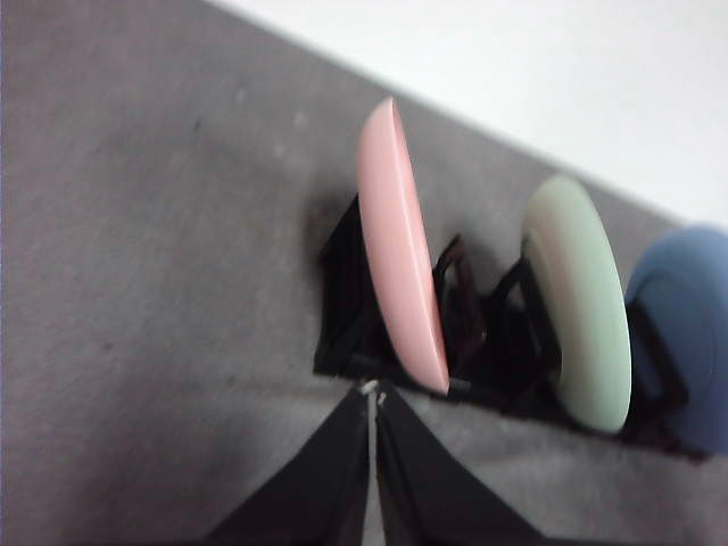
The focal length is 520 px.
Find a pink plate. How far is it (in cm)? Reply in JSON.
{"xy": [395, 241], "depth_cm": 26.2}
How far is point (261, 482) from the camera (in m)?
0.294
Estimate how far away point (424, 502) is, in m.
0.074
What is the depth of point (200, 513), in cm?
26.9
